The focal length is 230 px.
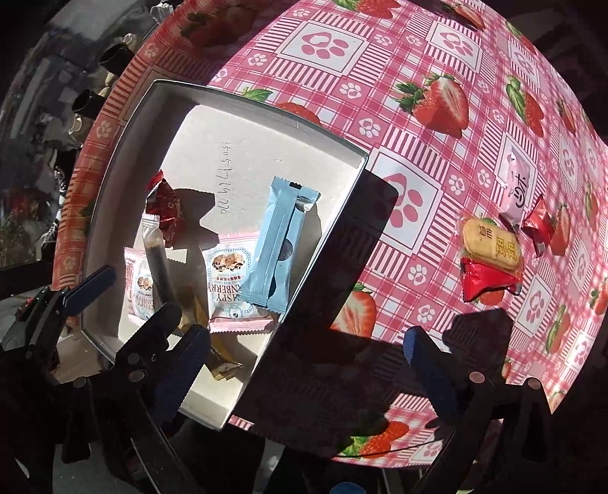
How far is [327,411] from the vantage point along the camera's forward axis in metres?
0.22

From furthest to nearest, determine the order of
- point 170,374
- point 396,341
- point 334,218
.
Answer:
point 396,341, point 334,218, point 170,374

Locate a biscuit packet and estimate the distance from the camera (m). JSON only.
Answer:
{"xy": [490, 243], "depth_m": 0.165}

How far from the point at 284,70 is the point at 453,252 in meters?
0.23

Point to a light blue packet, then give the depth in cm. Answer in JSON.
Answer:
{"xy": [277, 243], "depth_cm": 16.6}

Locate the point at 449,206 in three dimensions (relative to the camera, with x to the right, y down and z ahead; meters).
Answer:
(0.131, -0.048, 0.183)

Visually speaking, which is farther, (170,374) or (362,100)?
(362,100)

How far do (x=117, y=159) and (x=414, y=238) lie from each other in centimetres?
28.2

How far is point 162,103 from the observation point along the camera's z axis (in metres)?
0.16

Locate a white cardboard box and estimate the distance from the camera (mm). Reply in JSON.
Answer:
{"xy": [265, 125], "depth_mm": 173}

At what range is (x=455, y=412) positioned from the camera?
0.05 metres

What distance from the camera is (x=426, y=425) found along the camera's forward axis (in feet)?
0.72

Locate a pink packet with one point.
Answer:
[516, 182]

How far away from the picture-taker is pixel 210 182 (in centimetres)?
18.2

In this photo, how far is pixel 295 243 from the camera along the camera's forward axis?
167mm

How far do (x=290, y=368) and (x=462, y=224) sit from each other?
213 millimetres

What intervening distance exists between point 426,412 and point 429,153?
289 mm

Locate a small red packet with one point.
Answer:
(537, 224)

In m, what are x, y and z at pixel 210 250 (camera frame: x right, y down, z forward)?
(-0.078, -0.006, 0.179)

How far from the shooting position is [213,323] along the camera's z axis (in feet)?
0.61

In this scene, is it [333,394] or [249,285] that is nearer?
[249,285]

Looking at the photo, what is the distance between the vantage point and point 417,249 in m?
0.19
